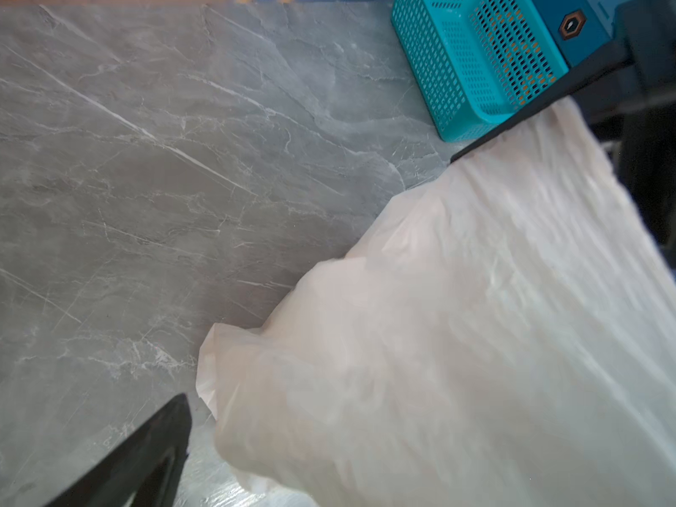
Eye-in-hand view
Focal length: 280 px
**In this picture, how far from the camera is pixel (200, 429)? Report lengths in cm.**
31.2 cm

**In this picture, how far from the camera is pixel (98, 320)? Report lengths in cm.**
30.7 cm

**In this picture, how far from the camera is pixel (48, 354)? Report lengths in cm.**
28.8 cm

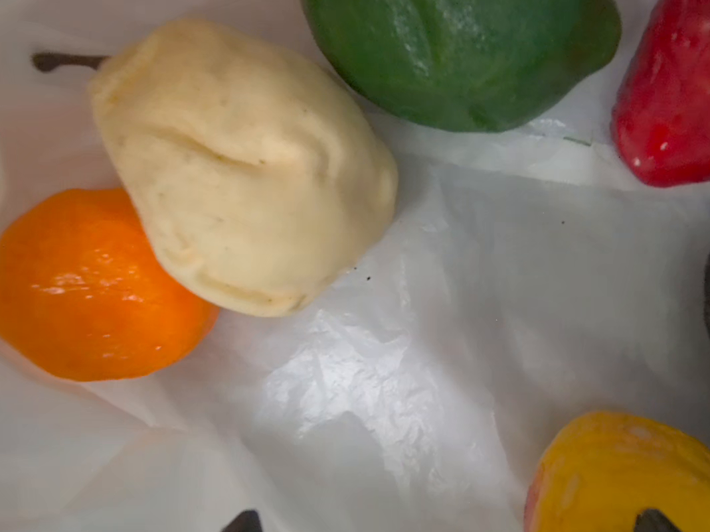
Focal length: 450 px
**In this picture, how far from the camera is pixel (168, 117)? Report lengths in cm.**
11.5 cm

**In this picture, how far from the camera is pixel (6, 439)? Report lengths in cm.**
23.3 cm

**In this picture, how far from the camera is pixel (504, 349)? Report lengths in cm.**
14.9 cm

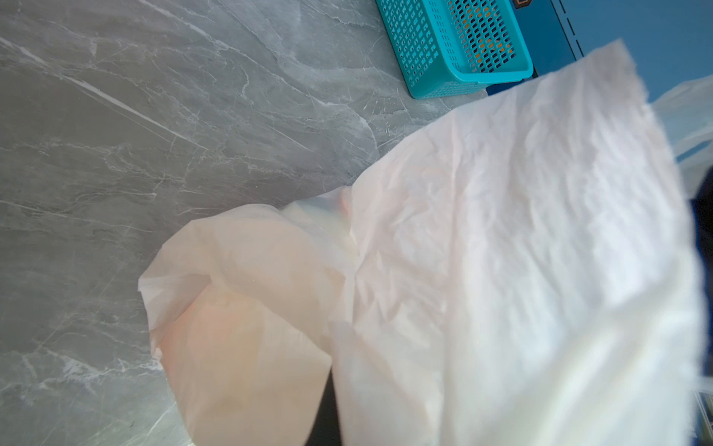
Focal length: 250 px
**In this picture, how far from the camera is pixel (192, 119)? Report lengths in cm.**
28.4 cm

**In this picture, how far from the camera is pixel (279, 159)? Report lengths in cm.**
32.5 cm

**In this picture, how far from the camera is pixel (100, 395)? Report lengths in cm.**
21.5 cm

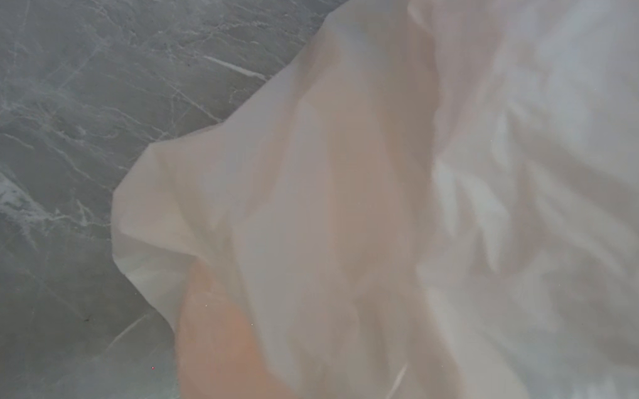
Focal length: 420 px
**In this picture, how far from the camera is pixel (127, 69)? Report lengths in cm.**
25.3 cm

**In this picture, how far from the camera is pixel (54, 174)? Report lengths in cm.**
24.4 cm

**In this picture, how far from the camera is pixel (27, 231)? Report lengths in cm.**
23.9 cm

